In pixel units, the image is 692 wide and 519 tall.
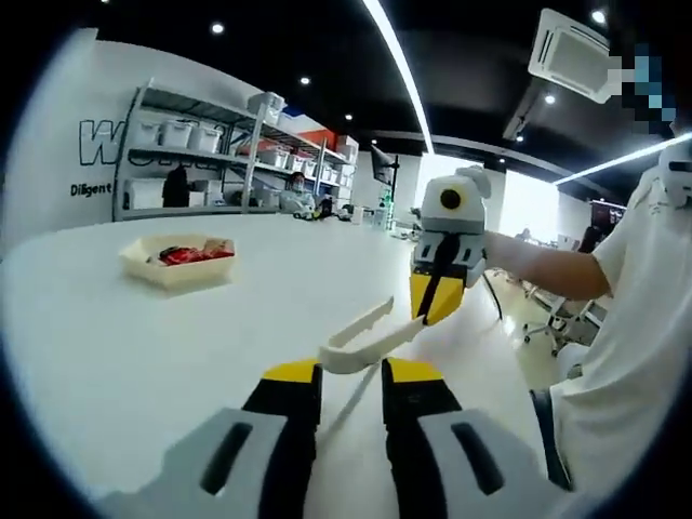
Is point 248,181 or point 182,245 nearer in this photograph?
point 182,245

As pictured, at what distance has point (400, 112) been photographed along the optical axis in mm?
3539

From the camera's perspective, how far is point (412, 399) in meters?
0.067

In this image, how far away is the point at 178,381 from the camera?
0.107 meters

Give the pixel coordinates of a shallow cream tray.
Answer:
(180, 263)

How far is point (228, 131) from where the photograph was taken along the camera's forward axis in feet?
7.677

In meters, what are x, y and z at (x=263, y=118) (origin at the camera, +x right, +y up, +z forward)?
(-1.004, 1.629, 2.121)

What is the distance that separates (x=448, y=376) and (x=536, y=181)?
6224 millimetres

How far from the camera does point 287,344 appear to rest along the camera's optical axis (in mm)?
185

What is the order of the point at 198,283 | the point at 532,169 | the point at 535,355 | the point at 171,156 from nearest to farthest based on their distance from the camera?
the point at 198,283
the point at 535,355
the point at 171,156
the point at 532,169

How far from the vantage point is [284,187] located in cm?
331.4

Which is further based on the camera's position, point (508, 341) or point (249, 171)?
point (249, 171)

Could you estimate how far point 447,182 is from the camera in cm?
22.0

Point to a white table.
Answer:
[130,346]

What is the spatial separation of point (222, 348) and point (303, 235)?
0.640 meters

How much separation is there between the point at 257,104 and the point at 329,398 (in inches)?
120.47

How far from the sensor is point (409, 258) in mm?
647

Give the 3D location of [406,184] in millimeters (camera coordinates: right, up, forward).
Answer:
(1332, 1826, 5188)

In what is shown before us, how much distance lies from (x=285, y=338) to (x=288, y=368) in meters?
0.109
